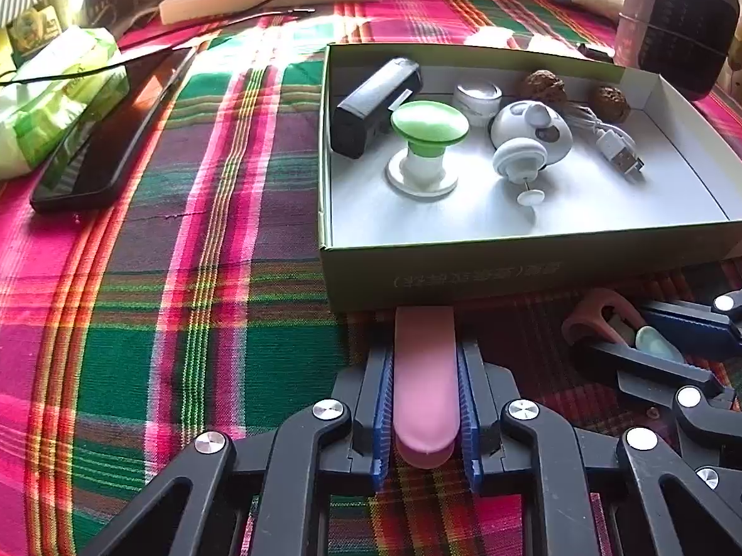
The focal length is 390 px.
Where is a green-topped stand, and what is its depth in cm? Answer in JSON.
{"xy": [428, 125], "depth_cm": 15.1}
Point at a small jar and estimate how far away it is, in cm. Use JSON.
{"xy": [477, 100], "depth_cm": 19.7}
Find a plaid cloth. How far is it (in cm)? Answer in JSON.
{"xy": [110, 335], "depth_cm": 11.1}
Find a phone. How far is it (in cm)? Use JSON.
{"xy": [100, 154], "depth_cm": 16.5}
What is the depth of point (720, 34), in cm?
23.2
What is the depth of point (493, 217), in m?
0.166
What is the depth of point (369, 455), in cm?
6.9
